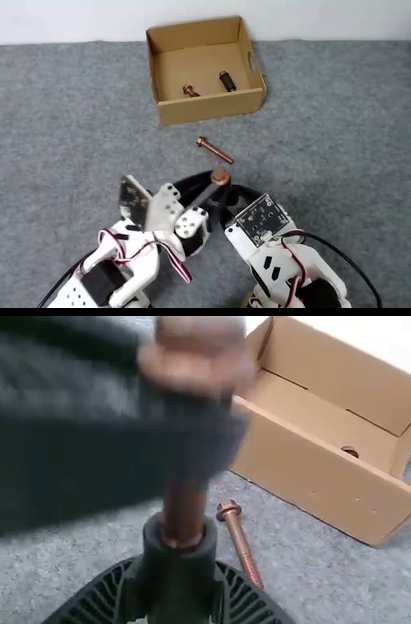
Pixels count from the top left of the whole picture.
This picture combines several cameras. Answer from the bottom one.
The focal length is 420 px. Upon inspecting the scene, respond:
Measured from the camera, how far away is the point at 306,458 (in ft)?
1.053

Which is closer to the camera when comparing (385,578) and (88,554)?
(88,554)

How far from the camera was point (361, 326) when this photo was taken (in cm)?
45.6

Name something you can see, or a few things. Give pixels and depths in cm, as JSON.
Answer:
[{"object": "black sleeve", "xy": [177, 570], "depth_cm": 10.5}]

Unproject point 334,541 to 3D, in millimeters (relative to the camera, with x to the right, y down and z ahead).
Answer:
(106, 59, 340)

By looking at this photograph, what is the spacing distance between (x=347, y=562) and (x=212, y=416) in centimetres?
28.1

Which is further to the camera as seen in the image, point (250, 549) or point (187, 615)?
point (250, 549)

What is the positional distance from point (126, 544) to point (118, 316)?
0.306 metres

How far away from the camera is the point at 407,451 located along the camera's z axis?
414 millimetres

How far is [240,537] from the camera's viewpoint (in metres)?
0.303

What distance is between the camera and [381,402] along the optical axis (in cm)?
45.9

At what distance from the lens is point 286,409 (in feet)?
1.472

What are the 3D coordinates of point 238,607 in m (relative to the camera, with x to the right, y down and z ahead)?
(0.008, 0.035, 0.104)

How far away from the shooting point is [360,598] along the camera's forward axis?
0.308 m

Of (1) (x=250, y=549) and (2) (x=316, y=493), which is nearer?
(1) (x=250, y=549)

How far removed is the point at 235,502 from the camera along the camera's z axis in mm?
322

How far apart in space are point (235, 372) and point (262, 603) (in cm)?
5.8

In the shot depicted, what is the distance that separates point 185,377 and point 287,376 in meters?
0.430
